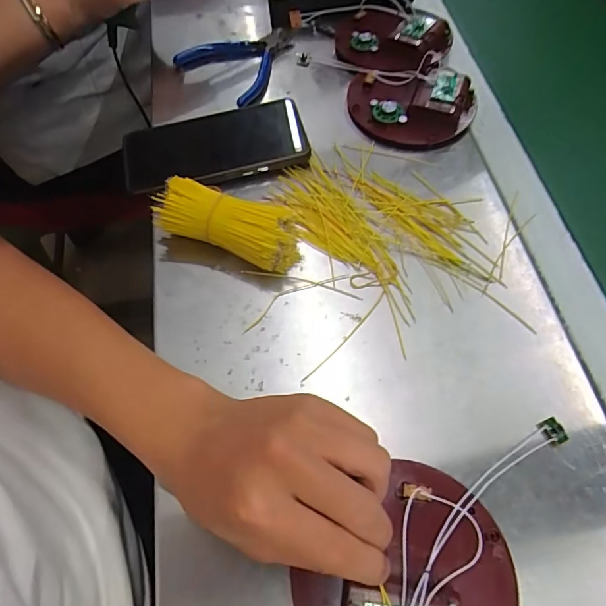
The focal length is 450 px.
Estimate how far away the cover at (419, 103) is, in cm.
42.1
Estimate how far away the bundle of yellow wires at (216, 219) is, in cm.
35.8
